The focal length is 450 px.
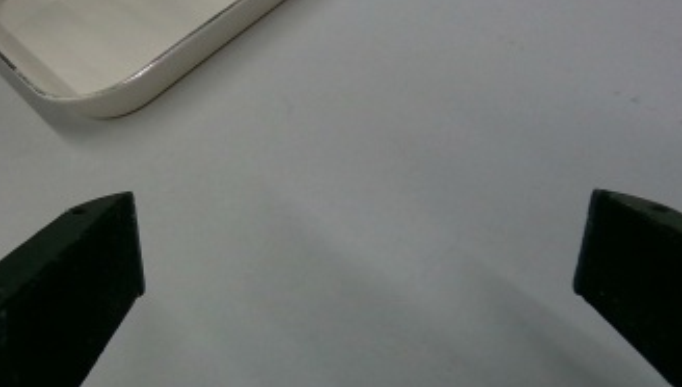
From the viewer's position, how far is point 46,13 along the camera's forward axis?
0.219 meters

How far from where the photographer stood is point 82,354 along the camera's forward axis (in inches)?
2.72

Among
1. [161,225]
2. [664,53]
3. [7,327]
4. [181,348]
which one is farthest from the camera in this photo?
[664,53]

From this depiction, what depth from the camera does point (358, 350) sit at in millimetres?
118

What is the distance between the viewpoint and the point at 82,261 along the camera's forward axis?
0.229 feet

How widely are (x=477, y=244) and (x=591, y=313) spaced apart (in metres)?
0.032

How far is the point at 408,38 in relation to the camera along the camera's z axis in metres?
0.182

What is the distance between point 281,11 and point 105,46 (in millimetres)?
82

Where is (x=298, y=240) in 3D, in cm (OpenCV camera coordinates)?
(-1.3, 1.4, 13.7)

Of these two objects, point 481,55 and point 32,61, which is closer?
point 481,55

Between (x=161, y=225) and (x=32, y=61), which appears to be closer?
(x=161, y=225)

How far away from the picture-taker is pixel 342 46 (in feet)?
0.603

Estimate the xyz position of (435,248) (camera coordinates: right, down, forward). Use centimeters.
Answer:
(2.7, 1.6, 13.2)

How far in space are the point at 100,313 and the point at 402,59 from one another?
141mm

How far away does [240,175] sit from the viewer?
153 mm

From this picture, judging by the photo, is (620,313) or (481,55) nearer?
(620,313)

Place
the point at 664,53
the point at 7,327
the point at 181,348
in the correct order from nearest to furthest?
1. the point at 7,327
2. the point at 181,348
3. the point at 664,53

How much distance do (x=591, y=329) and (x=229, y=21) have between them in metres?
0.162

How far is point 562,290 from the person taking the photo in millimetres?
122

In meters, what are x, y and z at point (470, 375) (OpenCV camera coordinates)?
(0.031, 0.044, 0.113)

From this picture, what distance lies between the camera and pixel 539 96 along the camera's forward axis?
0.160 meters

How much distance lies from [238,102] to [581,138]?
12.0 cm
